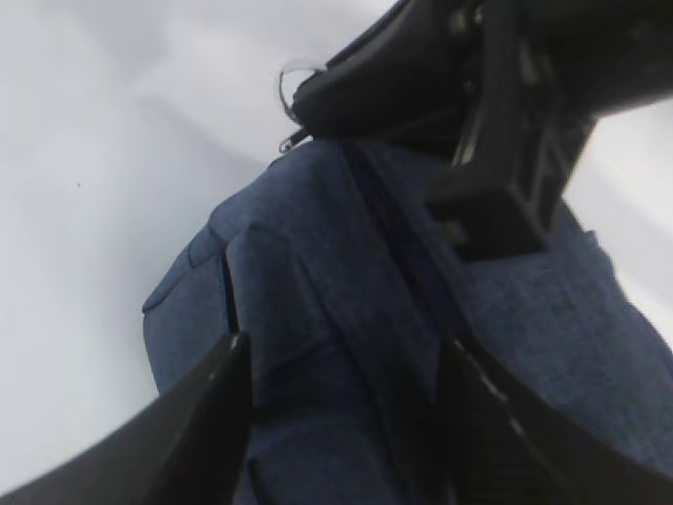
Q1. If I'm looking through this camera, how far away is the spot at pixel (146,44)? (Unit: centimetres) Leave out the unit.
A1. 32.6

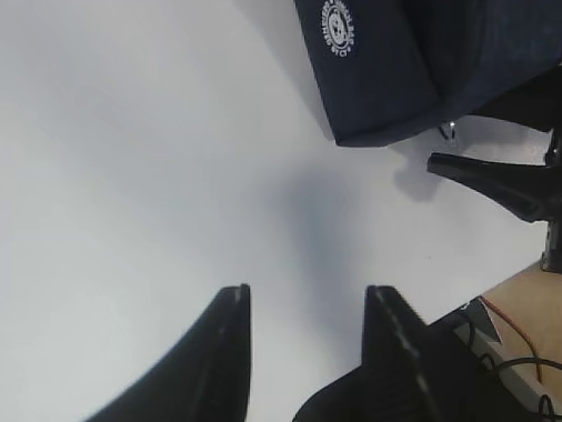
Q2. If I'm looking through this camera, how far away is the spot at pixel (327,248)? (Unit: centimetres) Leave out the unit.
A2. 38.1

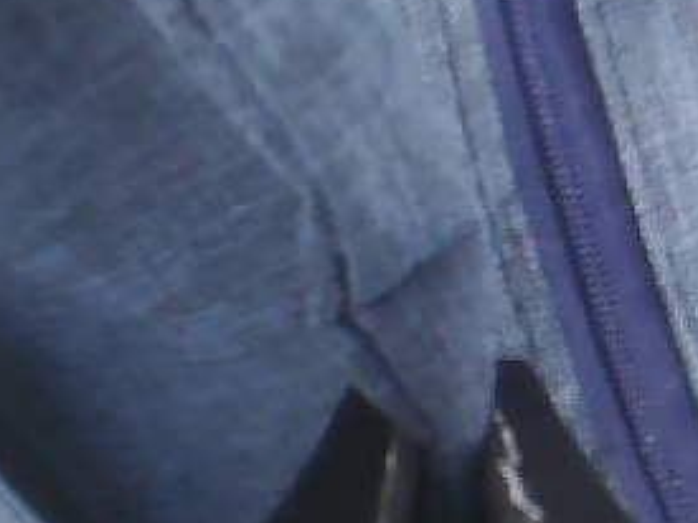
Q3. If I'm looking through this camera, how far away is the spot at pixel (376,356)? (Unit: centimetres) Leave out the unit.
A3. 10.0

